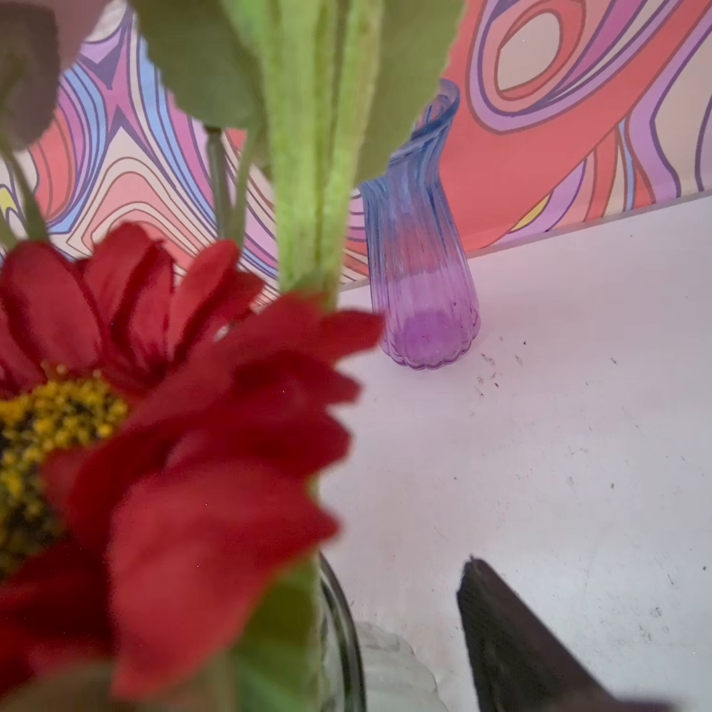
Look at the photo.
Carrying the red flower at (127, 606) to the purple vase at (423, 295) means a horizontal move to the right in the frame.
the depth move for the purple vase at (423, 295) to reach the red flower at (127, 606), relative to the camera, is closer
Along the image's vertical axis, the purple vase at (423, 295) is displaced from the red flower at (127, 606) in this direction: up.
